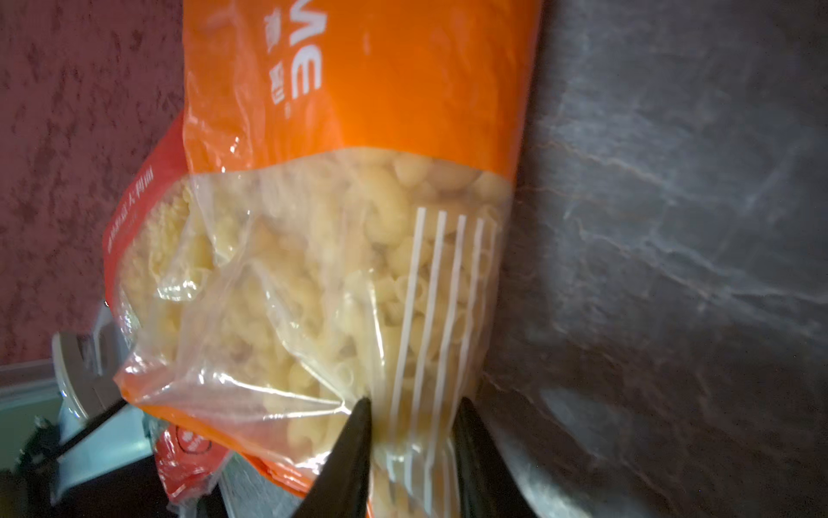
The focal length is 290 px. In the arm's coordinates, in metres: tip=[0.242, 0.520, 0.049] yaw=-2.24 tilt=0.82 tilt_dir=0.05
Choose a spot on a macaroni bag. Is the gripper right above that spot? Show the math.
Macaroni bag: at (358, 134)
Spot straight below the gripper: (405, 418)
Gap right in the image ~ 0.003 m
Gap up in the image ~ 0.078 m
Image right, in the arm's axes = (cos(yaw), sin(yaw)) = (cos(-2.24), sin(-2.24)) = (-0.620, -0.784)
Image up, in the arm's axes = (-sin(yaw), cos(yaw)) = (0.784, -0.620)
Move = gap right * image right + gap up * image up = 0.003 * (-0.620, -0.784) + 0.078 * (0.784, -0.620) = (0.059, -0.051) m
Target = tip + move = (0.242, 0.520) + (0.059, -0.051) = (0.301, 0.469) m
Distance to move = sqrt(0.059**2 + (-0.051)**2) = 0.078 m
Lined up (within 0.02 m)? 0.078 >= 0.02, so no
